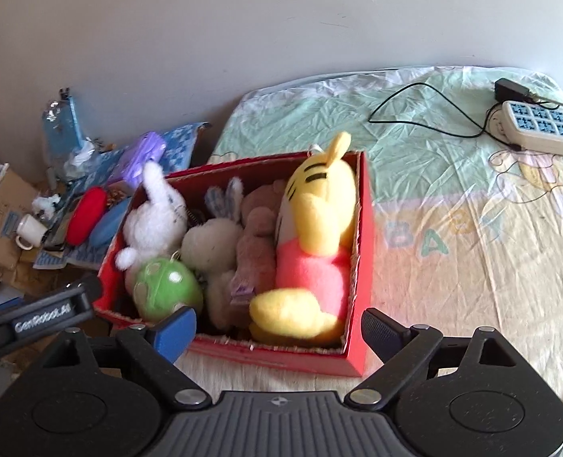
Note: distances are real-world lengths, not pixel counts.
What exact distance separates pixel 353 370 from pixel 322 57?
600mm

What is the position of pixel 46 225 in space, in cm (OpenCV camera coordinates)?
(-78.0, -1.6, 76.7)

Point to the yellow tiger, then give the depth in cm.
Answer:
(317, 234), 20.7 cm

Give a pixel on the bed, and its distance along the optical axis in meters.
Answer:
[461,218], 0.327 meters

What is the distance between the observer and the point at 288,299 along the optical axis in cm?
18.8

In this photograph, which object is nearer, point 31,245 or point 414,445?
point 414,445

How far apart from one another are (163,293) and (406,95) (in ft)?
1.69

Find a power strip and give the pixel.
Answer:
(541, 128)

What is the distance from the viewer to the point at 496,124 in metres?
0.38

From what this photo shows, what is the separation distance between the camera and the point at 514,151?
34.6 cm

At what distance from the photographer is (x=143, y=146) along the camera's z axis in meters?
0.62

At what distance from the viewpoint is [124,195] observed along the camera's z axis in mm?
613

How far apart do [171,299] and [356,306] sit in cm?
17.0

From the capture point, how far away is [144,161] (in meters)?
0.62

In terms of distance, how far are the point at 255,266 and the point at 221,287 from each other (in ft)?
0.22

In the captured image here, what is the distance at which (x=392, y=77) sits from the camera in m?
0.52

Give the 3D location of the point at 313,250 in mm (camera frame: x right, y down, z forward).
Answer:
(23, 16, 212)

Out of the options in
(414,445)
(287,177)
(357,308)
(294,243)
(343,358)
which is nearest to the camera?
(414,445)

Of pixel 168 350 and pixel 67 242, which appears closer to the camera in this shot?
pixel 168 350

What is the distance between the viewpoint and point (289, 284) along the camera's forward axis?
212 millimetres
